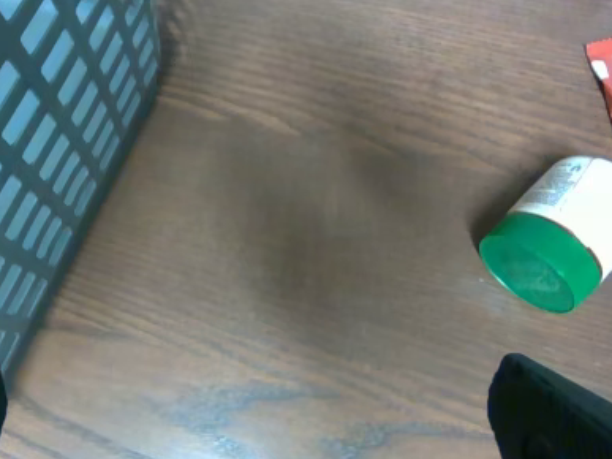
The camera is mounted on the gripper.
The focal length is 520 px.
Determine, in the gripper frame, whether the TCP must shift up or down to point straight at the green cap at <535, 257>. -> Down
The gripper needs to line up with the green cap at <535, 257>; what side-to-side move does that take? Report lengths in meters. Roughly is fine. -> Right: 0.17 meters
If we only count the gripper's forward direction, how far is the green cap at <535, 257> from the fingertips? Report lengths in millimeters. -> Approx. 186 millimeters
